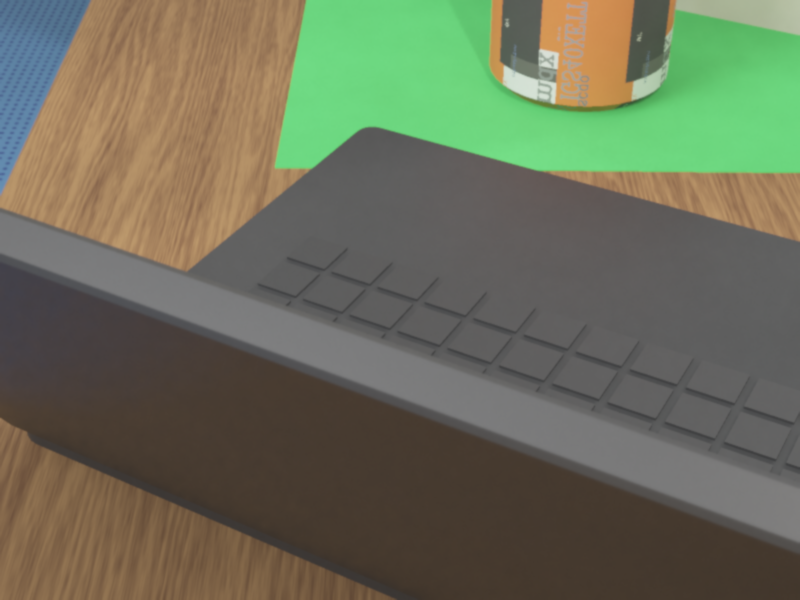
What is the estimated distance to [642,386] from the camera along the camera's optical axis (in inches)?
16.92

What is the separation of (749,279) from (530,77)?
16.6cm

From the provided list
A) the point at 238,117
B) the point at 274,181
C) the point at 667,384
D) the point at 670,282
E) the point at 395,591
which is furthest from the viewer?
the point at 238,117

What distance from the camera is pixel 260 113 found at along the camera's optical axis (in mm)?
608

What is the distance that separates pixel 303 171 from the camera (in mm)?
566

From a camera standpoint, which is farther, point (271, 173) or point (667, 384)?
point (271, 173)

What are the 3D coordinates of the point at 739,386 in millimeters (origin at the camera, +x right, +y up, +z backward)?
(108, -28, -430)

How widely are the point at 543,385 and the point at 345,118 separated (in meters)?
0.214

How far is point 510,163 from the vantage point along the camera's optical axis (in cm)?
54.6

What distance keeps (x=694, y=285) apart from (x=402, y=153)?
14.0 cm

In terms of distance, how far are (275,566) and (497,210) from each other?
0.614ft

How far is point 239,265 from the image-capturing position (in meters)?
0.487

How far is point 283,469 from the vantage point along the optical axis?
0.263m

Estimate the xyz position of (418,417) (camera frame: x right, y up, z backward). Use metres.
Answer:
(0.002, -0.015, -0.174)

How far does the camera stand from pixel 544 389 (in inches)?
16.93

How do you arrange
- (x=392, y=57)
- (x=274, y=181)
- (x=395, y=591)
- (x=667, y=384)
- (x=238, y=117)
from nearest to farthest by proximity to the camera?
(x=395, y=591), (x=667, y=384), (x=274, y=181), (x=238, y=117), (x=392, y=57)

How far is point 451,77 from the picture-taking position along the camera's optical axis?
25.01 inches

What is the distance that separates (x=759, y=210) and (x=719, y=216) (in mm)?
18

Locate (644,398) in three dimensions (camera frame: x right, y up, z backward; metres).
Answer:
(0.077, -0.031, -0.425)

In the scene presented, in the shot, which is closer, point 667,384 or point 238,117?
point 667,384

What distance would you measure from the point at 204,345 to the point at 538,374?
0.836 feet

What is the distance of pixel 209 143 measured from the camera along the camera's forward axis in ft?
1.920
